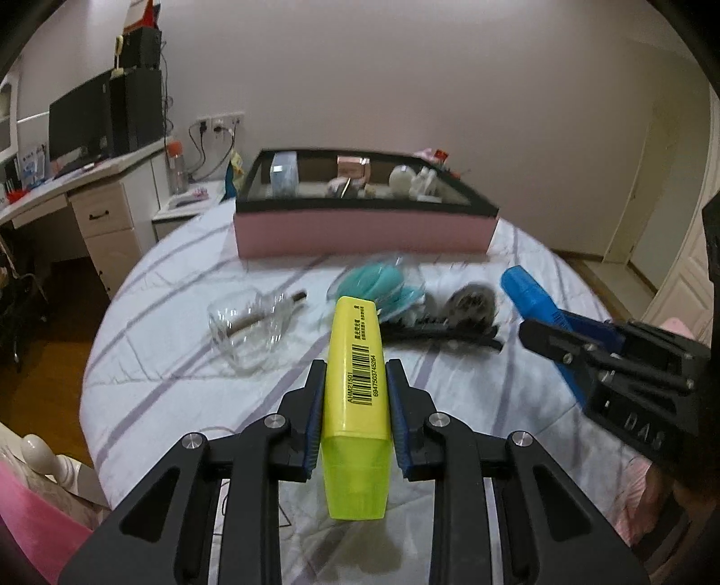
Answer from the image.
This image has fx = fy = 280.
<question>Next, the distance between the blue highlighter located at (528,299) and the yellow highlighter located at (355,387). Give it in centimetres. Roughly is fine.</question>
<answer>11</answer>
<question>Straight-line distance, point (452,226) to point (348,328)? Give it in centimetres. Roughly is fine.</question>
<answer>20</answer>
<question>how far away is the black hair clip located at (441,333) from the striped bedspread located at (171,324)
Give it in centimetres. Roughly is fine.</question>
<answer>19</answer>
